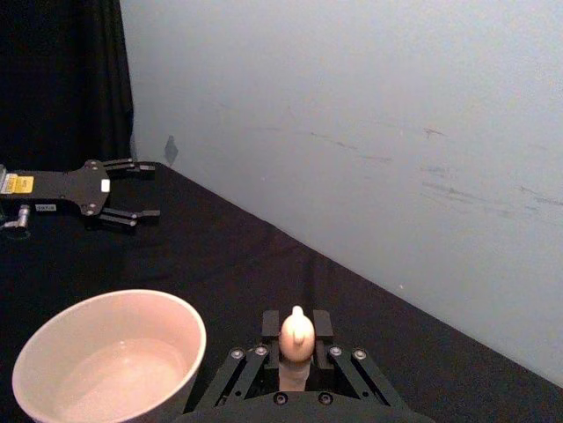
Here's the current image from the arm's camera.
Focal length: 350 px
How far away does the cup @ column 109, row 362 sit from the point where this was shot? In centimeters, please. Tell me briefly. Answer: I'd say 30.6 centimeters.
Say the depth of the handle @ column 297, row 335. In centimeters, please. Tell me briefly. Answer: Estimated at 14.4 centimeters.
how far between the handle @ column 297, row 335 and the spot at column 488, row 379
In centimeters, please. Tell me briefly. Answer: It's about 30.9 centimeters.
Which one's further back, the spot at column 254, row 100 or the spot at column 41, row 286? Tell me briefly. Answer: The spot at column 254, row 100 is the more distant one.
